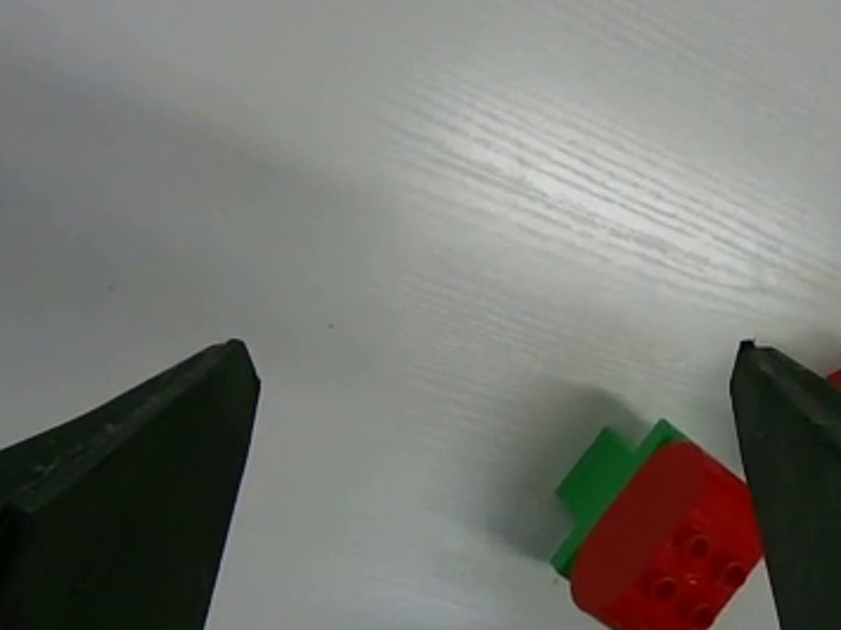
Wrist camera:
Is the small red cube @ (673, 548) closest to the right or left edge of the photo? right
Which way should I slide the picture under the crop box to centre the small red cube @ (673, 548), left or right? left
